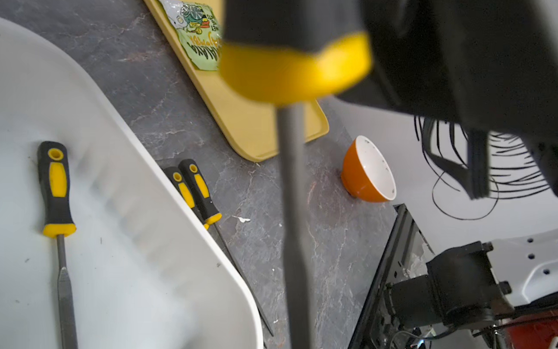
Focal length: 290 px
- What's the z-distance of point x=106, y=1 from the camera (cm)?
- 31.8 cm
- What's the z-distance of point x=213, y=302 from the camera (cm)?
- 18.6 cm
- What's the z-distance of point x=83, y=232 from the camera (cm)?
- 18.9 cm
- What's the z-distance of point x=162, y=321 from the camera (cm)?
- 19.5 cm
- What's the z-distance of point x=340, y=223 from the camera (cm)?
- 44.4 cm
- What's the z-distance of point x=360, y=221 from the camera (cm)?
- 49.5 cm
